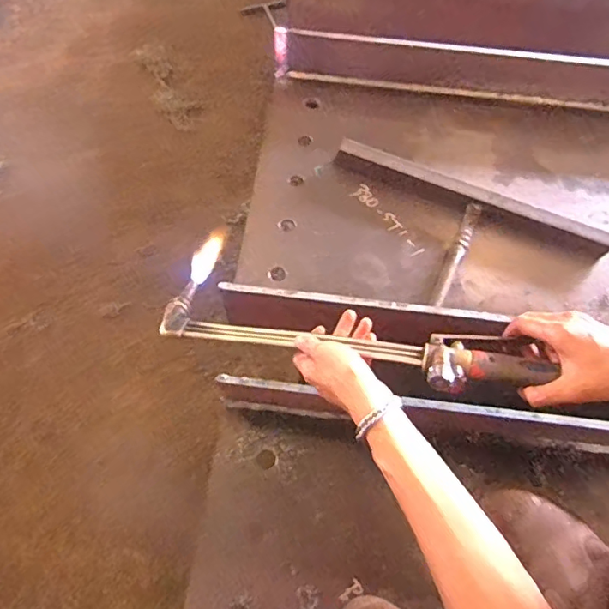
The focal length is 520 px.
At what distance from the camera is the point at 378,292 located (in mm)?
778

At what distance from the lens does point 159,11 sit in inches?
68.83

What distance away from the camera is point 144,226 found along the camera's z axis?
4.768ft

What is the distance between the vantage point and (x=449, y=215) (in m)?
0.855

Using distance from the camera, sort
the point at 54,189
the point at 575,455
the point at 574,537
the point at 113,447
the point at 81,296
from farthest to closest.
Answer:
the point at 54,189
the point at 81,296
the point at 113,447
the point at 575,455
the point at 574,537

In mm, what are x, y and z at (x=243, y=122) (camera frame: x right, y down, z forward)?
(-189, -563, 1609)

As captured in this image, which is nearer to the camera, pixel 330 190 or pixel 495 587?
pixel 495 587

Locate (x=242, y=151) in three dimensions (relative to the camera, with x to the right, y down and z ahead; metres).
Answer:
(-0.186, -0.459, 1.563)

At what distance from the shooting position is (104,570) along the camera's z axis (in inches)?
41.88

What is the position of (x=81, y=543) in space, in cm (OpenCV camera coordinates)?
(-46.9, 50.1, 109.3)

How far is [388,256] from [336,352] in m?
0.347

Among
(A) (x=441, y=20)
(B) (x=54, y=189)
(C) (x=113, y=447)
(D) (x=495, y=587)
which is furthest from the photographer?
(B) (x=54, y=189)

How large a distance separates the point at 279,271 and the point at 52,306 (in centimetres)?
81.7

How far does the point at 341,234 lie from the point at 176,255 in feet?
2.291

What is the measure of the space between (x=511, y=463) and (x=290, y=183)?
0.544m

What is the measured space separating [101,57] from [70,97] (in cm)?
18.1

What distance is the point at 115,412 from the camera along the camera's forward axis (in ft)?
3.982

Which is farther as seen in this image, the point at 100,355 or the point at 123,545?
the point at 100,355

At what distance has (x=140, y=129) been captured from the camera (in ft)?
5.205

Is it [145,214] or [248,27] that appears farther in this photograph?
[248,27]

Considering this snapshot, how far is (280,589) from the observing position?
0.614 meters

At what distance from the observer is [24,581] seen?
3.487 ft

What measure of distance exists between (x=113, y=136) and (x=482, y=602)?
1569 mm
